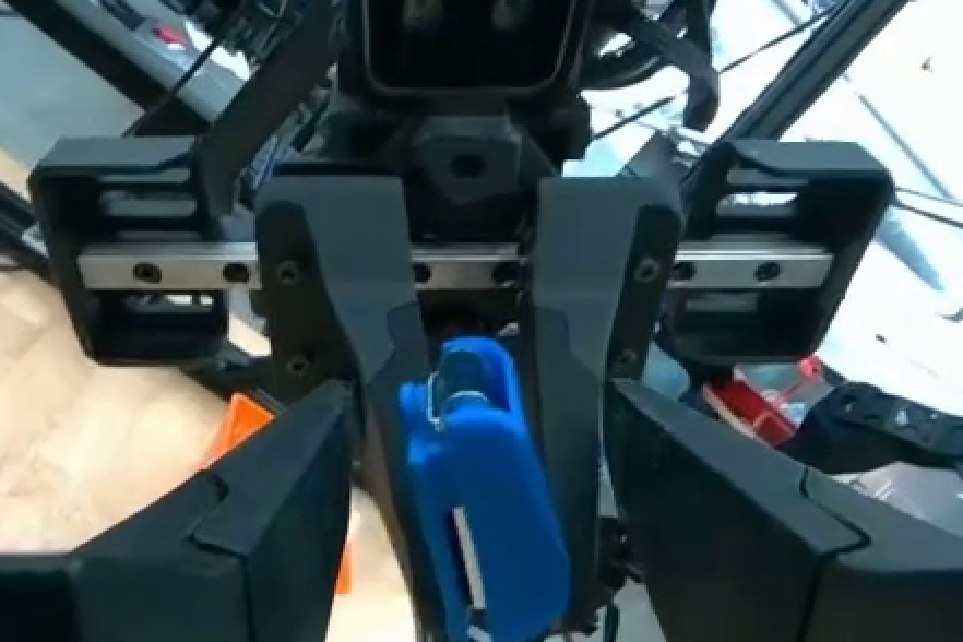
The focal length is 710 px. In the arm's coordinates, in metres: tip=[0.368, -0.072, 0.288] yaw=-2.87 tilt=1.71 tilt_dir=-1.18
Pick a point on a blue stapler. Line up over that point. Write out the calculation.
Blue stapler: at (474, 492)
Where the gripper would land: (402, 484)
Error right in the image: about -0.001 m
Error up in the image: about -0.026 m
Image right, in the arm's axes = (cos(yaw), sin(yaw)) = (cos(-2.87), sin(-2.87)) = (-0.963, -0.268)
Image up, in the arm's axes = (-sin(yaw), cos(yaw)) = (0.268, -0.963)
Move = error right * image right + error up * image up = -0.001 * (-0.963, -0.268) + (-0.026) * (0.268, -0.963) = (-0.006, 0.025) m
New position = tip + move = (0.368, -0.072) + (-0.006, 0.025) = (0.362, -0.047) m
Distance to move = sqrt((-0.006)^2 + 0.025^2) = 0.026 m
Lined up before the move (within 0.02 m)? 0.026 >= 0.02, so no
